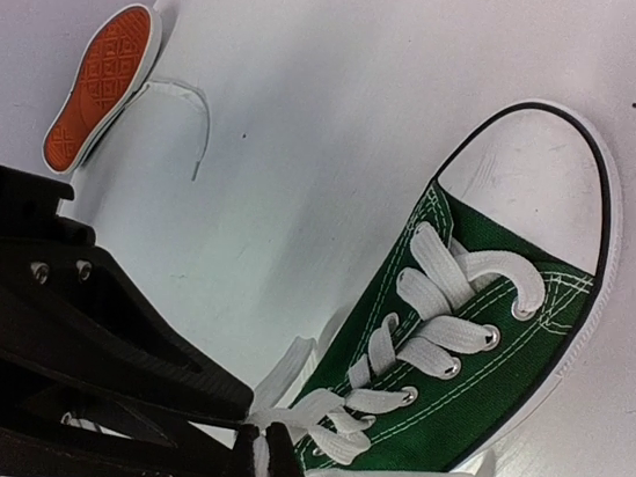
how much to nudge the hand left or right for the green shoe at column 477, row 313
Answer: right by 2.7 in
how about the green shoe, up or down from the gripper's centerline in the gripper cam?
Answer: up
